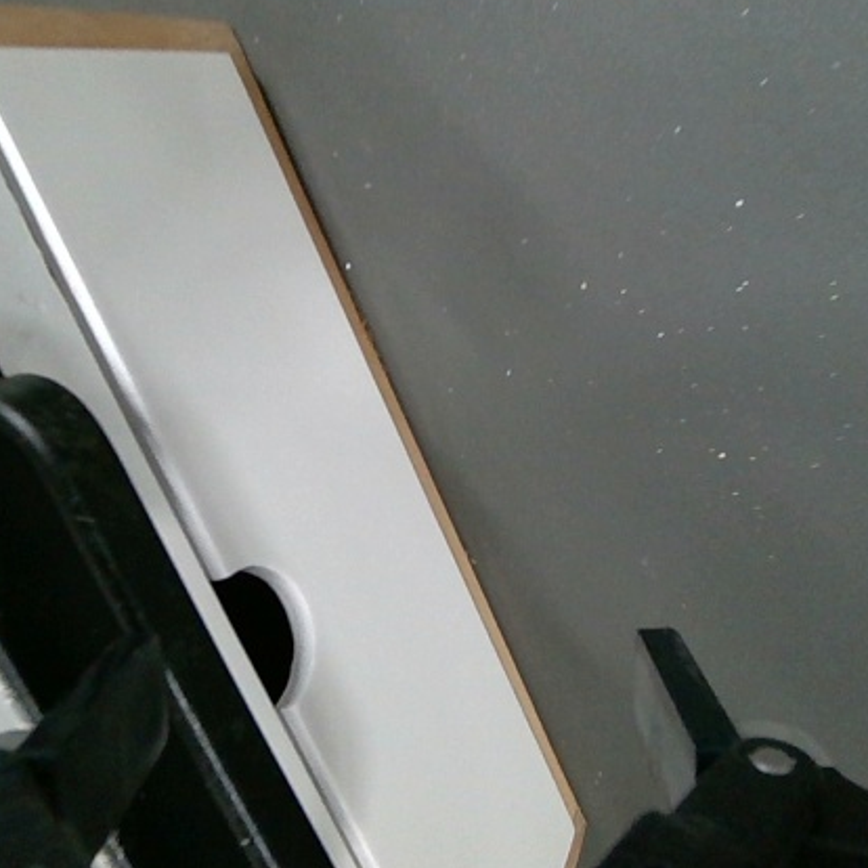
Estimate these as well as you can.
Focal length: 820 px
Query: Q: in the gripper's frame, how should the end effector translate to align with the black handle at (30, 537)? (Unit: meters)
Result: left by 0.070 meters; up by 0.033 meters
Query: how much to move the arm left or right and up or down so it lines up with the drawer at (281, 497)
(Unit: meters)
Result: left by 0.038 meters; up by 0.022 meters
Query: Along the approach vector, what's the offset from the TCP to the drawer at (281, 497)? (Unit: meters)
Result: about 0.068 meters
